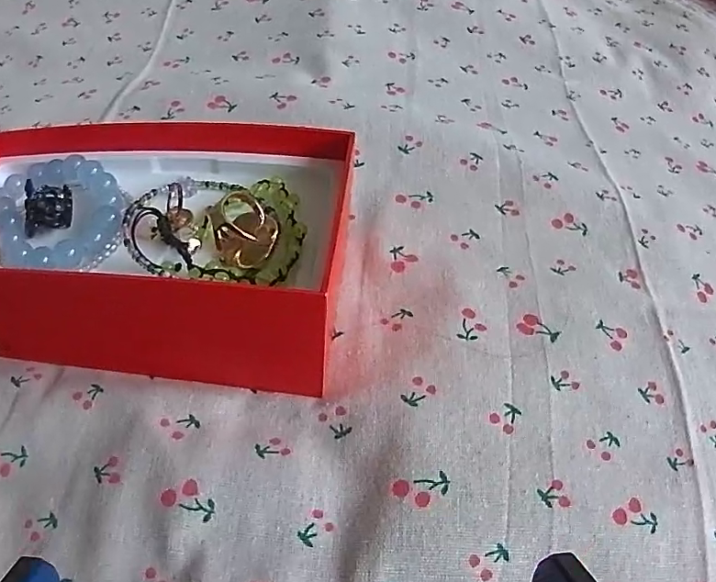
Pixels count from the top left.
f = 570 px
What is the depth value of the red box at (130, 314)? In centimetres, please. Answer: It's about 17.7 centimetres away.
Report the depth value at the cherry sheet at (571, 397). In centimetres, please. Answer: It's roughly 20.2 centimetres from the lens.
Distance of the surface at (383, 268) from the lens? In centimetres, please. Answer: Depth: 24.8 centimetres.
